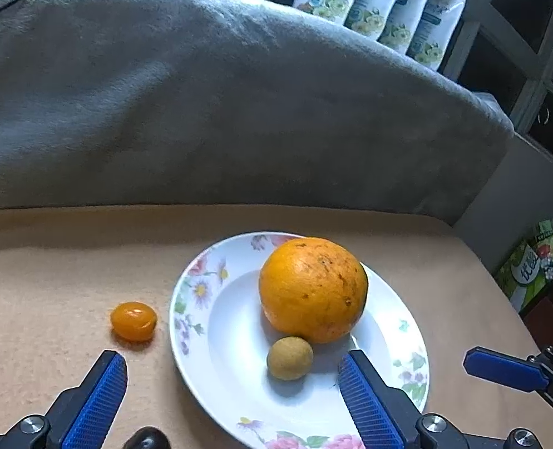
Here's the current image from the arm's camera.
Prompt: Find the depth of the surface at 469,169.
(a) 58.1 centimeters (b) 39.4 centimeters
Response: b

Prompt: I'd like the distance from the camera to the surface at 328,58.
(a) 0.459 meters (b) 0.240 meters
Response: b

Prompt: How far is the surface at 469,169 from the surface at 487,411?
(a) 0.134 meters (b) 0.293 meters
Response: b

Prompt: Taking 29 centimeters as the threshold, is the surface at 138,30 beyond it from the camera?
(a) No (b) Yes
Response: a

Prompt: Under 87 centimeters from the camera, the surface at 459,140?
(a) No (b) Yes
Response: b

